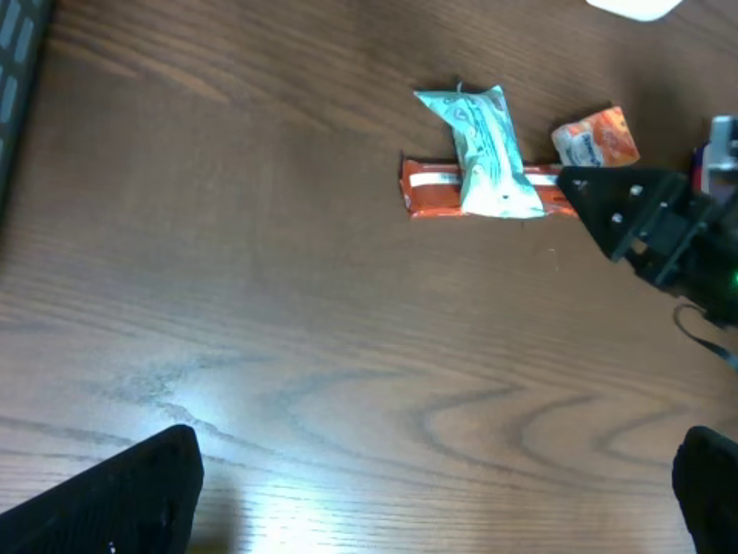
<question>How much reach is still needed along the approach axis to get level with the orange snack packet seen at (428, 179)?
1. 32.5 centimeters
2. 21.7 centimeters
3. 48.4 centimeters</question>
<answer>1</answer>
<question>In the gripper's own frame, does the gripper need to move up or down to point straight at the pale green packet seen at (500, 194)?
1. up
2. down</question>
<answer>2</answer>
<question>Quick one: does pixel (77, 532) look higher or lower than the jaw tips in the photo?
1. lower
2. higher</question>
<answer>1</answer>
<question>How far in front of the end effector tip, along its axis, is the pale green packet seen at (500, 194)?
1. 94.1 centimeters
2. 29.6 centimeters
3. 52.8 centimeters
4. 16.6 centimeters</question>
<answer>2</answer>
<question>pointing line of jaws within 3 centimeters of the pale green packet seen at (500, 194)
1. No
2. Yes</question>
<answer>1</answer>
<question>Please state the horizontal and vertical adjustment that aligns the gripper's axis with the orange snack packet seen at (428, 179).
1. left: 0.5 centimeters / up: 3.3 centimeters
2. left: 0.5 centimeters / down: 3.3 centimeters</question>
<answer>2</answer>
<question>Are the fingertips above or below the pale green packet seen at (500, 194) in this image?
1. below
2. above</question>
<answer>1</answer>
